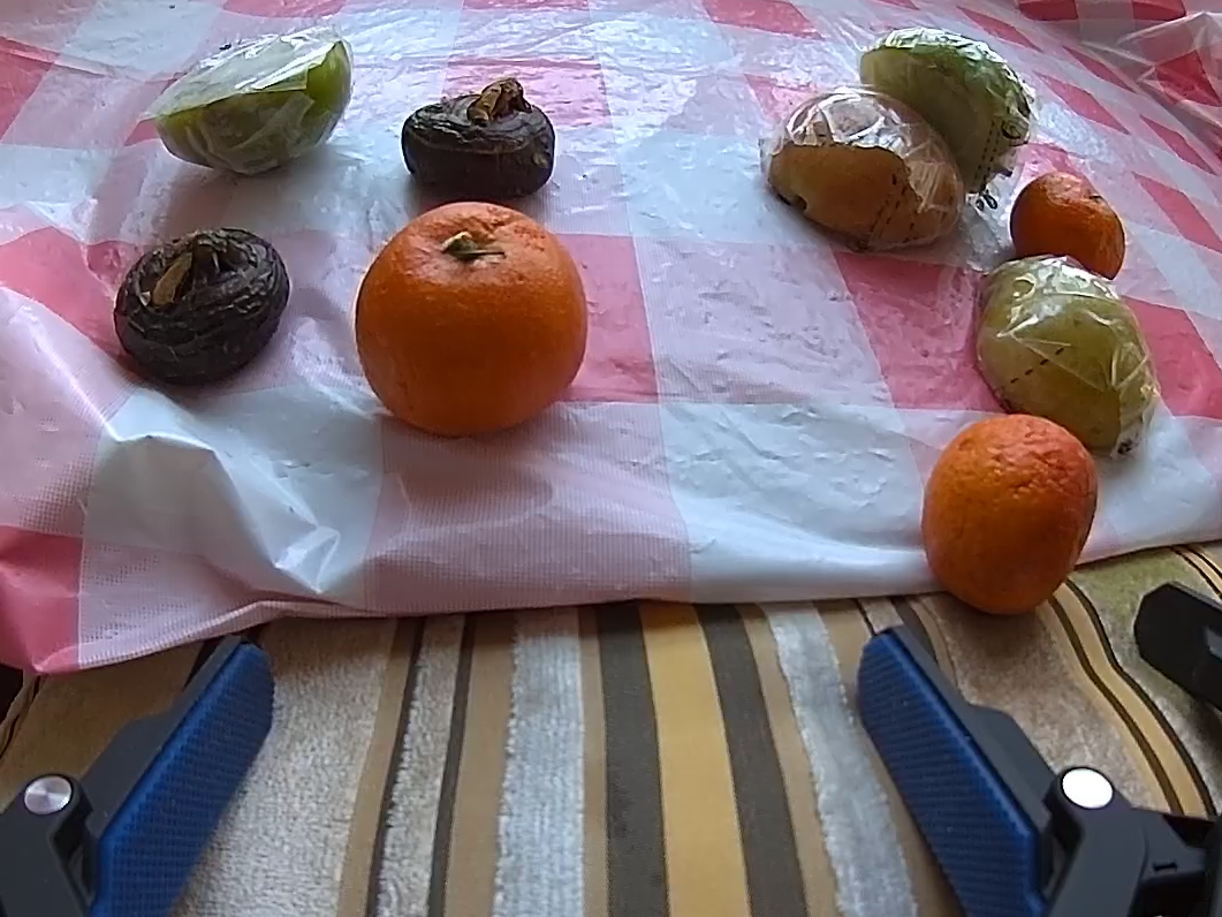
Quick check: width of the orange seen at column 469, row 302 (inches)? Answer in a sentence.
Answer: In reality, the orange seen at column 469, row 302 is 1.6 in wide.
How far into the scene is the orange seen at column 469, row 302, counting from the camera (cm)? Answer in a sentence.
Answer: The orange seen at column 469, row 302 is at a depth of 11.5 cm.
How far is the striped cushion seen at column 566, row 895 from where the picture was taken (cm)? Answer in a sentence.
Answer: The z-distance from the camera to the striped cushion seen at column 566, row 895 is 8.5 cm.
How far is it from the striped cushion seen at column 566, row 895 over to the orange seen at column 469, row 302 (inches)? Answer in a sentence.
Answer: A string stretched from the striped cushion seen at column 566, row 895 to the orange seen at column 469, row 302 would measure 3.7 in.
